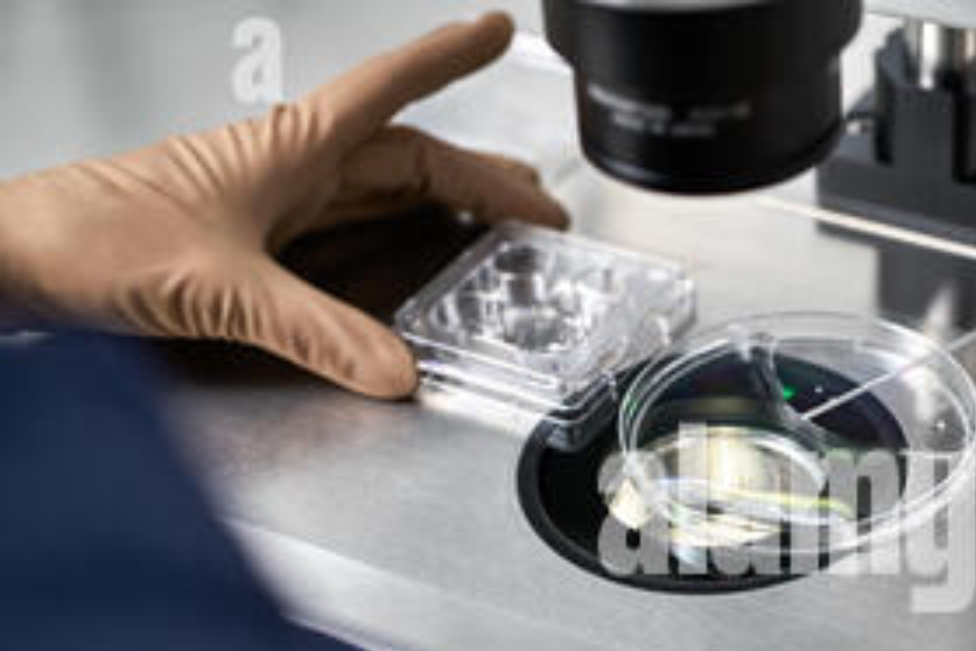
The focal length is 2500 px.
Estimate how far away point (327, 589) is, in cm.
60.7
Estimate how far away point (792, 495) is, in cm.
62.3
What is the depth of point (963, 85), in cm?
67.2
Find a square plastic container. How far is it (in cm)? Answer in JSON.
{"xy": [543, 327], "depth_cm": 67.2}
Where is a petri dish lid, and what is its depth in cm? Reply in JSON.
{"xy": [785, 442], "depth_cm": 63.8}
